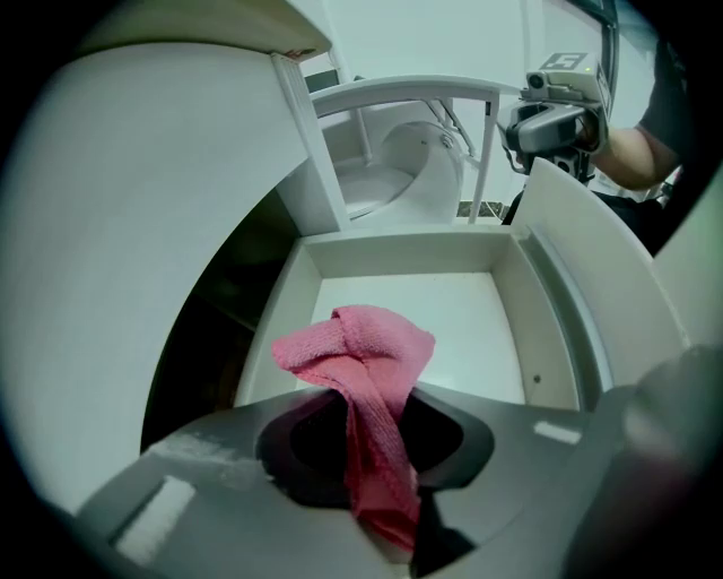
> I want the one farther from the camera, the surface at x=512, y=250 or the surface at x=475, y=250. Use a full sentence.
Comparing how far the surface at x=512, y=250 and the surface at x=475, y=250 are from the camera, the farther is the surface at x=475, y=250.
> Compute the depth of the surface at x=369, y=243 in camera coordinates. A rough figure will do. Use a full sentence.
The surface at x=369, y=243 appears at a camera distance of 17 cm.
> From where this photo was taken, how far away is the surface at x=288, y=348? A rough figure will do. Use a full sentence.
From the viewpoint of this photo, the surface at x=288, y=348 is 8 cm away.
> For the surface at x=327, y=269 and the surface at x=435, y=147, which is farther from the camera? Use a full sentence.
Of the surface at x=327, y=269 and the surface at x=435, y=147, the more remote from the camera is the surface at x=435, y=147.
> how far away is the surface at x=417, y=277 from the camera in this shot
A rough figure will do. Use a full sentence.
As far as I can tell, the surface at x=417, y=277 is 19 cm from the camera.
